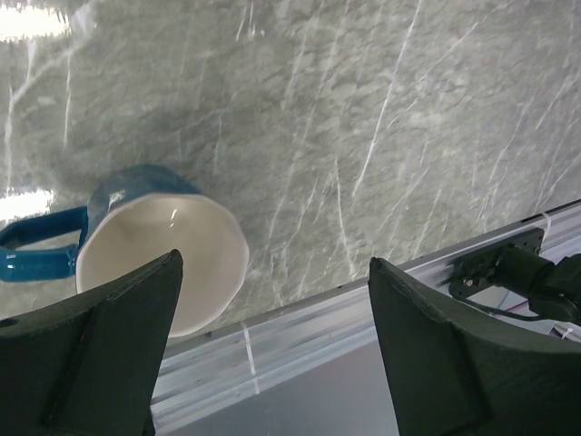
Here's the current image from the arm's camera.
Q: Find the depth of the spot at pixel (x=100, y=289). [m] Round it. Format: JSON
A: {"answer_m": 0.10}
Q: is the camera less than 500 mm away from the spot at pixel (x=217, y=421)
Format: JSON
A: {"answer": true}
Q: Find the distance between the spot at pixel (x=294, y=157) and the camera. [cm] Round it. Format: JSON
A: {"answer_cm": 32}
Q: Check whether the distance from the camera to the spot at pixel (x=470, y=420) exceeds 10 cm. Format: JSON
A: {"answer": false}
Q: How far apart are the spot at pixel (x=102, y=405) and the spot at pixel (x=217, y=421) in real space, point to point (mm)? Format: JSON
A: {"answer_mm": 338}
